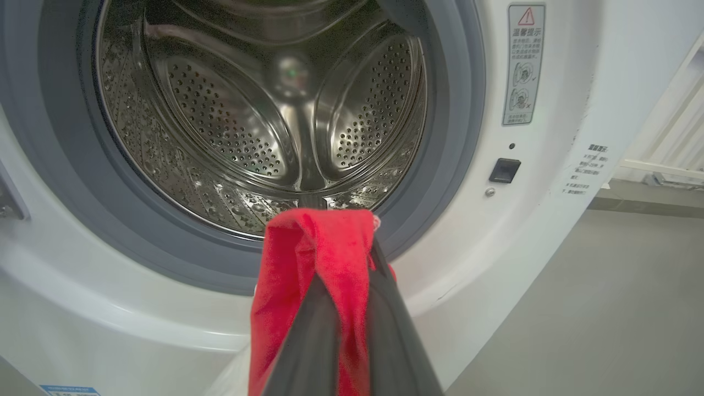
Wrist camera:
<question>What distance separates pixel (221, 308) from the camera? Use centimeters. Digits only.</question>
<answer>28.3</answer>
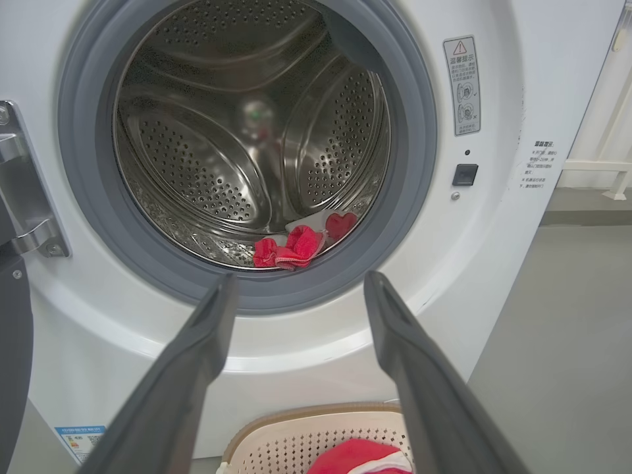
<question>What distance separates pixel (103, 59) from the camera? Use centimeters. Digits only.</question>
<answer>21.8</answer>
